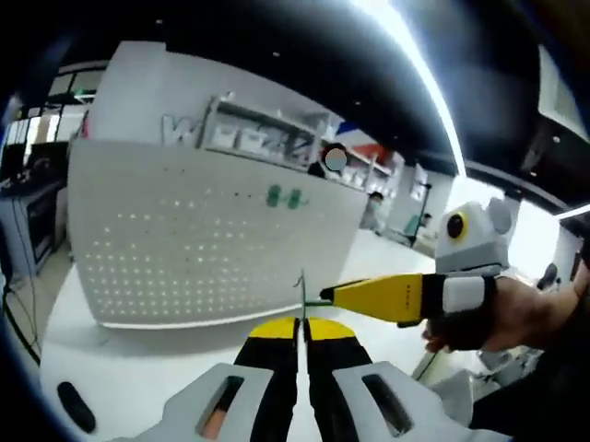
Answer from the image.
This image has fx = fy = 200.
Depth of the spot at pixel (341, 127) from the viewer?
About 374.3 cm.

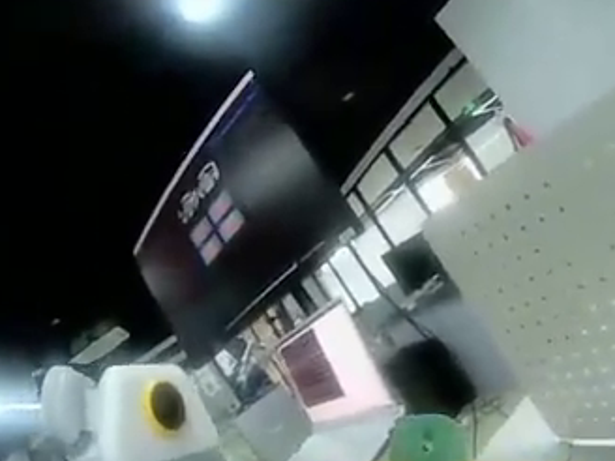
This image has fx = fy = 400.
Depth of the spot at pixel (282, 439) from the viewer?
About 383.2 cm.

